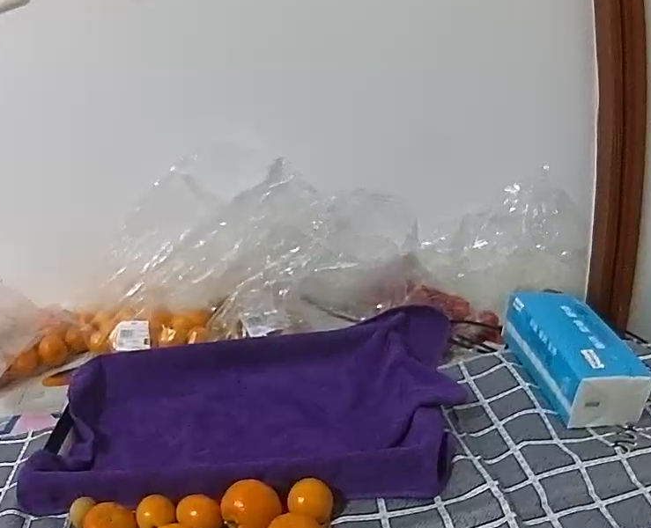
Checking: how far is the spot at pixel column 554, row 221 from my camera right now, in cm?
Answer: 68.6 centimeters.
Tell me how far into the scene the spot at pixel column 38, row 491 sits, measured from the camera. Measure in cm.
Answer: 36.8 centimeters.
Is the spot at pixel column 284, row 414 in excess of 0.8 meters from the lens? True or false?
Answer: False.
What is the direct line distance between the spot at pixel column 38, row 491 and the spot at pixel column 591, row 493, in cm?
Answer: 43.8 centimeters.
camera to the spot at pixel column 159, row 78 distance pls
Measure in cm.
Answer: 62.5 centimeters.
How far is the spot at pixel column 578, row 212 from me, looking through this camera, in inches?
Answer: 28.1 inches.
